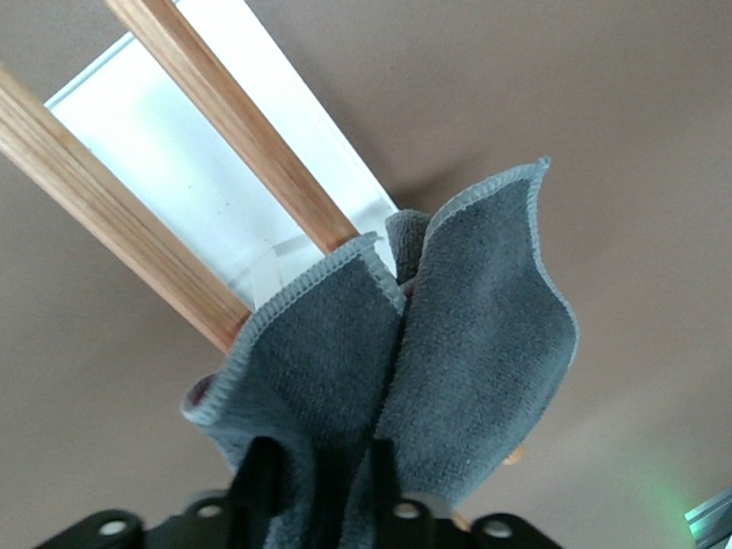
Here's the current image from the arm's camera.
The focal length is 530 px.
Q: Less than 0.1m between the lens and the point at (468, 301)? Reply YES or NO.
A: NO
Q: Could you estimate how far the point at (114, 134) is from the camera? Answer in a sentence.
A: Looking through the camera, the point at (114, 134) is about 0.24m away.
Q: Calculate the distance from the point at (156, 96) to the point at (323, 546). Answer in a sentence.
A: The actual distance between the point at (156, 96) and the point at (323, 546) is close to 0.20m.
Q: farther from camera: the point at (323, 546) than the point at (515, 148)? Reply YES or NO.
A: NO
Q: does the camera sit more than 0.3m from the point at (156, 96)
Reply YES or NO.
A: NO
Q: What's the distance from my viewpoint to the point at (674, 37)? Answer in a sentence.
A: The range from the camera to the point at (674, 37) is 0.30m.
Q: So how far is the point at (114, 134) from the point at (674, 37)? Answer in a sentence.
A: The Euclidean distance from the point at (114, 134) to the point at (674, 37) measures 0.30m.
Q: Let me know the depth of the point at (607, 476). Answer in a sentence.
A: The point at (607, 476) sits 0.44m from the camera.
